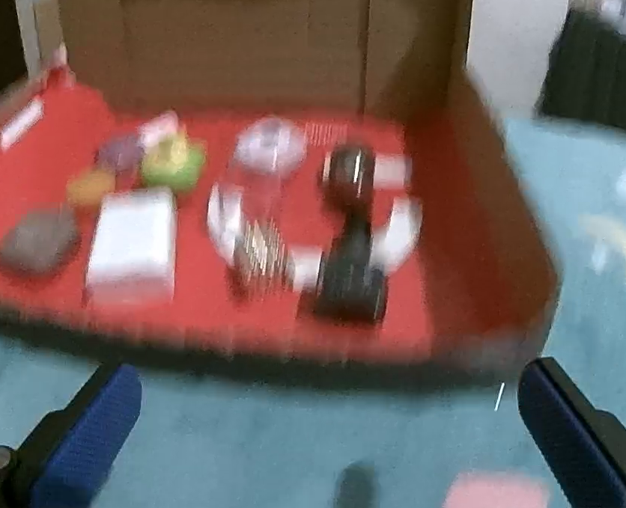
Q: Let me check the distance from the surface at (180,168) to the case @ (39,239). [centimeters]
A: Approx. 9.9 cm
Q: Let me check the distance from the surface at (416,13) to the surface at (449,202). [centimeters]
A: Approx. 15.6 cm
Q: Let me check the distance from the surface at (308,241) to the surface at (100,35). [centimeters]
A: Approx. 27.4 cm
Q: Let me check the distance from the surface at (580,191) to the surface at (457,322). [centimeters]
A: Approx. 19.8 cm
Q: Depth reading at the case @ (39,239) (centimeters)?
A: Approx. 23.6 cm
